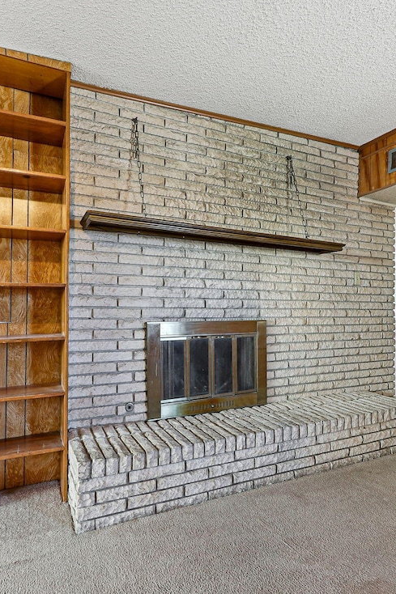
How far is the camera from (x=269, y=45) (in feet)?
7.62

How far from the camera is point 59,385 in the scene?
2.54 meters

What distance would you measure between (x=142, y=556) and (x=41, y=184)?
2.15m

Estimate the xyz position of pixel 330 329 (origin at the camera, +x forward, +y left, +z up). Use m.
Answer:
(3.66, -1.22, -0.30)

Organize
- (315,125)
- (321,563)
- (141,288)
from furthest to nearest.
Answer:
(315,125) > (141,288) > (321,563)

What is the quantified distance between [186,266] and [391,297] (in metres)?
2.30

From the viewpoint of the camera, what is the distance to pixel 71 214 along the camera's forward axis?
8.64ft

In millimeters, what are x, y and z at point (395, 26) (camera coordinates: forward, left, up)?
(2158, -1054, 1446)

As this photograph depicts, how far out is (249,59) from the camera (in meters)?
2.45

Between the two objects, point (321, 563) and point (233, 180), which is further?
point (233, 180)

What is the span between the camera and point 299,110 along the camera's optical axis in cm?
310

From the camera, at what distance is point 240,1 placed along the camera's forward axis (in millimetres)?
1985

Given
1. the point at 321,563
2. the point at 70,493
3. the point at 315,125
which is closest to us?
the point at 321,563

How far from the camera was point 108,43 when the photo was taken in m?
2.32

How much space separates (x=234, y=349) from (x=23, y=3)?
8.15 feet

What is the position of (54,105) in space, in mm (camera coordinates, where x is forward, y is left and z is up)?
(2662, 953, 1272)

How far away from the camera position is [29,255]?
258 cm

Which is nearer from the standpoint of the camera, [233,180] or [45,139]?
[45,139]

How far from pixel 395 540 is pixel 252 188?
2547 millimetres

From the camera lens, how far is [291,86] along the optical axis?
2754 mm

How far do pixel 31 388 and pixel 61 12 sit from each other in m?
2.10

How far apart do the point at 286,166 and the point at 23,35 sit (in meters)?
2.15

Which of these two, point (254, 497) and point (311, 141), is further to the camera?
point (311, 141)
